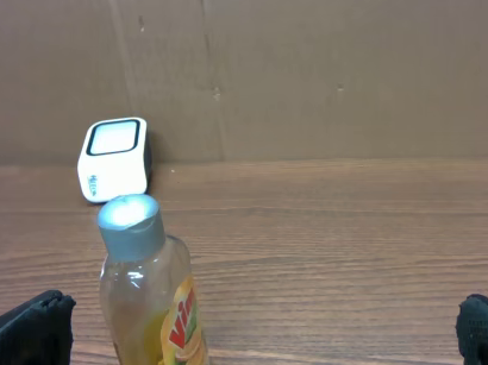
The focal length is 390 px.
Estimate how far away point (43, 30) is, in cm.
60.4
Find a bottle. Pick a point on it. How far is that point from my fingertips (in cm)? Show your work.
Where the fingertips would meet: pixel (273, 312), depth ≈ 9.5 cm
Bottle: pixel (149, 302), depth ≈ 20.2 cm
Ahead = object depth - fingertip depth = 20.2 - 9.5 = 10.7 cm
Right of the fingertips ≈ -6.5 cm
Down from the fingertips ≈ 3.5 cm
Distance = √(ahead² + right² + down²) = √(10.7² + (-6.5)² + 3.5²) = 13.0 cm
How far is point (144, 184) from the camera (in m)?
0.547
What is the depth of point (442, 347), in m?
0.297
